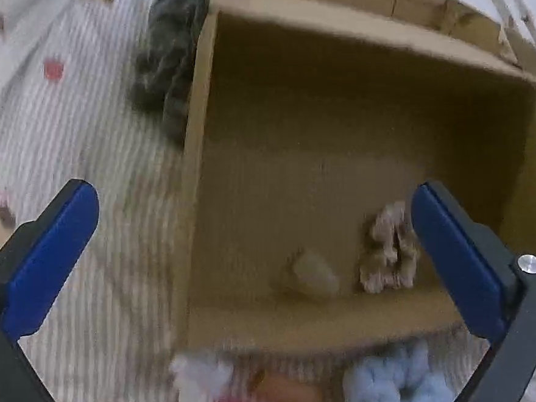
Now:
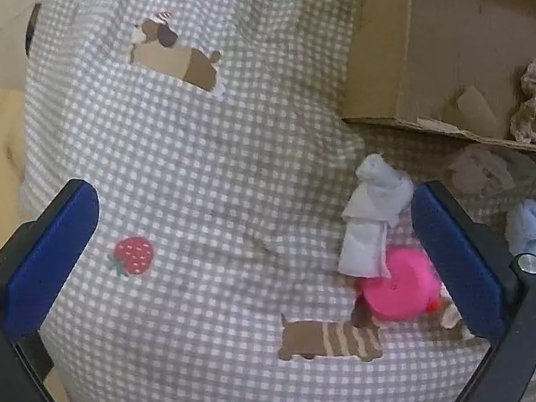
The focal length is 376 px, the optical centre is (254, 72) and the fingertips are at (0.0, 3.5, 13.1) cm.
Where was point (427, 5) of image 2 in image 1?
[253, 178]
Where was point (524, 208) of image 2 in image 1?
[360, 368]
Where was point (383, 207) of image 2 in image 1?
[204, 385]
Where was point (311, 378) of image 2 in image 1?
out of view
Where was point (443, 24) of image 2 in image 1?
[275, 191]
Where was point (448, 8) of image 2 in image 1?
[282, 172]
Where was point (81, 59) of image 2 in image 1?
out of view
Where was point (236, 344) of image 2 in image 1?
out of view
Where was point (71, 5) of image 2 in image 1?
out of view
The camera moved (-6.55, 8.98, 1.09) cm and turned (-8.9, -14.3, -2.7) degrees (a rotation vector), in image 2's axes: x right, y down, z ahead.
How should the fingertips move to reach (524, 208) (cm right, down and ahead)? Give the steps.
Match in image 1: (360, 368)
Lens distortion: too large to triangulate
Depth by eye ≈ 18.7 cm
Right of the camera ≈ 17.7 cm
Down from the camera ≈ 8.9 cm
Offset = (right, down, depth) − fingertips = (17.7, 8.9, 18.7) − (0.0, 3.5, 13.1) = (17.7, 5.4, 5.6) cm
Between the fingers? no
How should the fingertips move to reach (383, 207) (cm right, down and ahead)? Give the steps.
Match in image 1: (204, 385)
Lens distortion: too large to triangulate
Depth by eye ≈ 19.4 cm
Right of the camera ≈ 7.3 cm
Down from the camera ≈ 7.7 cm
Offset = (right, down, depth) − fingertips = (7.3, 7.7, 19.4) − (0.0, 3.5, 13.1) = (7.3, 4.2, 6.3) cm
Between the fingers? no
